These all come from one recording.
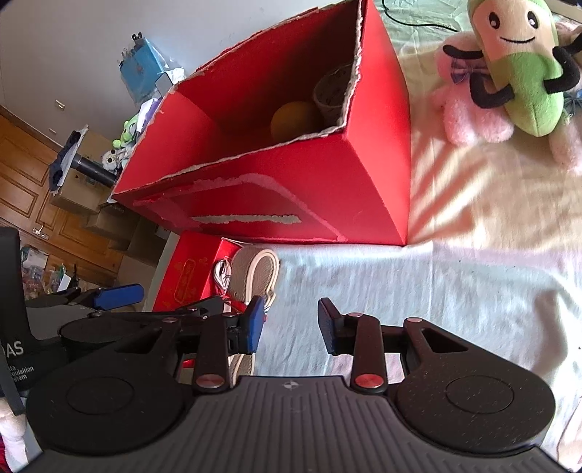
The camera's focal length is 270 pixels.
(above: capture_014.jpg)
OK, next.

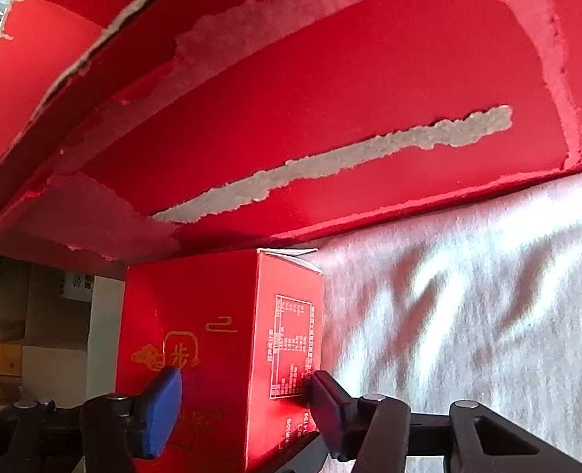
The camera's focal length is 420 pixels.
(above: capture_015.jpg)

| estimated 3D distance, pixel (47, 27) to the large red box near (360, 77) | 11.4 inches |
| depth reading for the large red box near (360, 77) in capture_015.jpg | 3.7 inches |
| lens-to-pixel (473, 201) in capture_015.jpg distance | 6.3 inches |
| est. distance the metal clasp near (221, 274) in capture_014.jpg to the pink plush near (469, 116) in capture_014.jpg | 10.1 inches |
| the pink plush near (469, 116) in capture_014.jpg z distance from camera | 6.9 inches |
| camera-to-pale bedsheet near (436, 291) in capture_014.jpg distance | 6.8 inches |
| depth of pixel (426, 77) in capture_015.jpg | 3.7 inches |
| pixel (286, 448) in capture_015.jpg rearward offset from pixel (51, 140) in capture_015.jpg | 1.3 inches |
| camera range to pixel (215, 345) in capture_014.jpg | 2.8 inches |
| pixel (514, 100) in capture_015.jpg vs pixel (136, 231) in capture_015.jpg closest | Pixel (514, 100) in capture_015.jpg |
